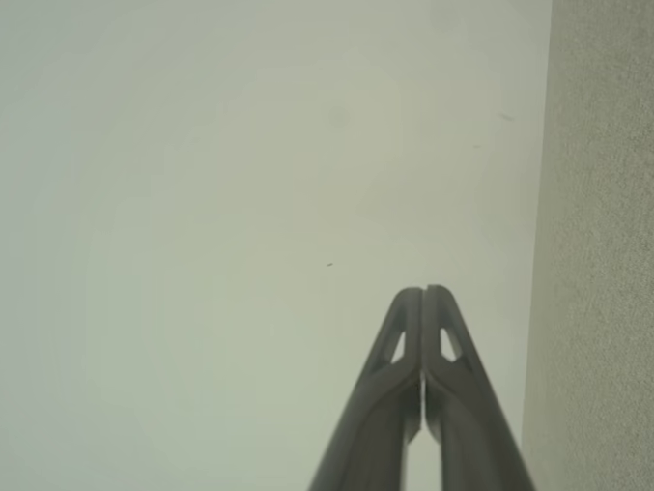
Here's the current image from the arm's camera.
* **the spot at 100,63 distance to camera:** 0.390 meters.
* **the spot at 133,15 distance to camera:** 0.377 meters.
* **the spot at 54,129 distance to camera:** 0.402 meters.
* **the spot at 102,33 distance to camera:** 0.383 meters.
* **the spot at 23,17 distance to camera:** 0.390 meters.
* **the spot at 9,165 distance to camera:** 0.407 meters.
